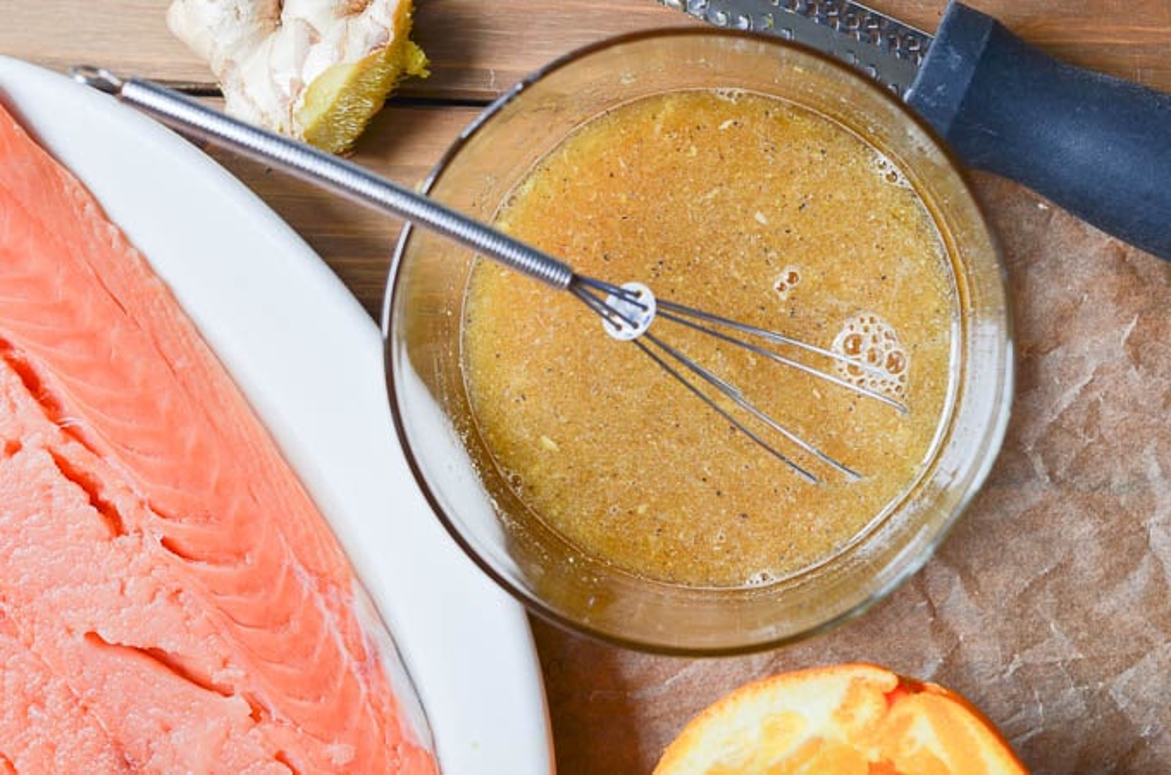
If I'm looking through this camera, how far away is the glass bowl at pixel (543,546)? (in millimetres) 441
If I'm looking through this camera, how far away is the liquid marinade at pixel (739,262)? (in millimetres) 426
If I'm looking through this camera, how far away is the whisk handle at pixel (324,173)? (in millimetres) 365
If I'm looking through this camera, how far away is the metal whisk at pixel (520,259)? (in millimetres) 372
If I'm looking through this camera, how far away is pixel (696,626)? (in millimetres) 434
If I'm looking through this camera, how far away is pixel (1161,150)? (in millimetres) 431
